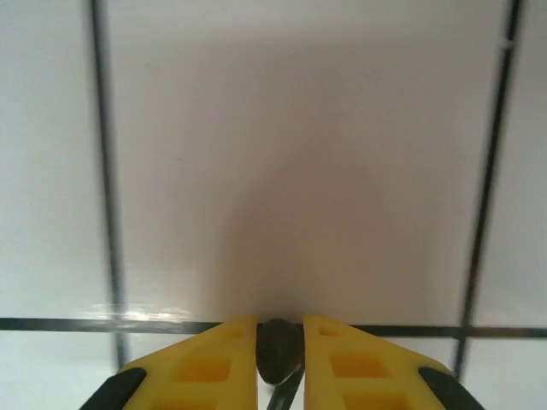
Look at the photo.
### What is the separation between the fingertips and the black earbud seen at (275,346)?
0.7 cm

